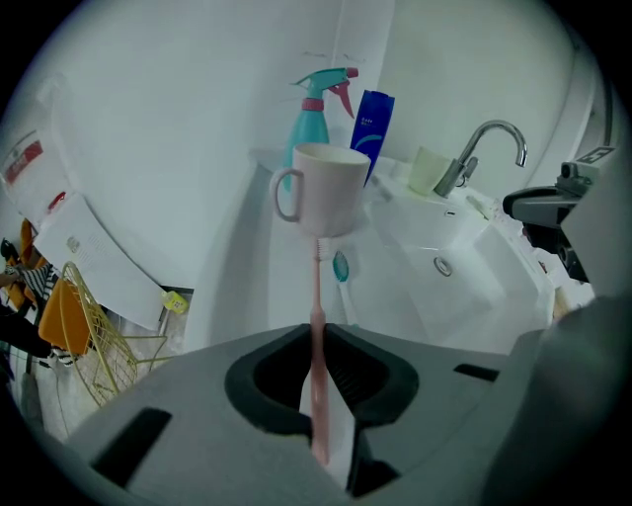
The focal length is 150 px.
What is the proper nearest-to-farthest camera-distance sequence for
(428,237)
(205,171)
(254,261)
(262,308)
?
(262,308)
(254,261)
(205,171)
(428,237)

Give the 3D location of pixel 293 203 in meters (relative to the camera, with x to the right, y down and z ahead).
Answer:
(-0.026, -0.055, 0.162)

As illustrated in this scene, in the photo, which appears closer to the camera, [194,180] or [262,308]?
[262,308]

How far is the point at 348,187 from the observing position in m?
0.14

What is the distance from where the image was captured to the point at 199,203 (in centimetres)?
34.6

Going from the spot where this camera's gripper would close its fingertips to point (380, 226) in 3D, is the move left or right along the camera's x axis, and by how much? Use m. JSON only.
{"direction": "right", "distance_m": 0.132}

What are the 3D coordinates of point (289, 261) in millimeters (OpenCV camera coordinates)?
(-28, 10, 151)

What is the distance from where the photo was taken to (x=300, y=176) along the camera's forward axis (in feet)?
0.43

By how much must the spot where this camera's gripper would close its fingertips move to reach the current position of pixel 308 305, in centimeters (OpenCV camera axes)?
(-1.5, -0.6, 1.4)

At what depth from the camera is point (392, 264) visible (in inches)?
6.68

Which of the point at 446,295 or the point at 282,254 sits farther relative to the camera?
the point at 446,295

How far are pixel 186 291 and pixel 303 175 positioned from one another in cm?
103.6

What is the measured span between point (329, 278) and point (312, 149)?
150 mm

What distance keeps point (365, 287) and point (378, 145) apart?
242 mm

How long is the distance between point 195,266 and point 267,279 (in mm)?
653

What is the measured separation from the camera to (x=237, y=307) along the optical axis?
10.3cm

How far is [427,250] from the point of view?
37.9cm

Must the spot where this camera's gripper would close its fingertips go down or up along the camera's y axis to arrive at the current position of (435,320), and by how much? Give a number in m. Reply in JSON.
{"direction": "down", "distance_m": 0.097}

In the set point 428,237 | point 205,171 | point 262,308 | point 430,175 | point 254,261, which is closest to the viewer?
point 262,308

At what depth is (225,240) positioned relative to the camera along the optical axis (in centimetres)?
12.5

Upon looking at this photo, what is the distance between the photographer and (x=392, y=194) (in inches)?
10.83

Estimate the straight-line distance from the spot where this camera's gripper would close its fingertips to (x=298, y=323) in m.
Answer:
0.02

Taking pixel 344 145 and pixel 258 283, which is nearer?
pixel 258 283

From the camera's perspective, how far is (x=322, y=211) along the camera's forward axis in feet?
0.51

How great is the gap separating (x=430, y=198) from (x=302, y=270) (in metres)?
0.36

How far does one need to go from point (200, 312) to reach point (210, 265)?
4.0cm

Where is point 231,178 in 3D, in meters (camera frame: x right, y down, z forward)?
(-0.209, -0.179, 0.312)
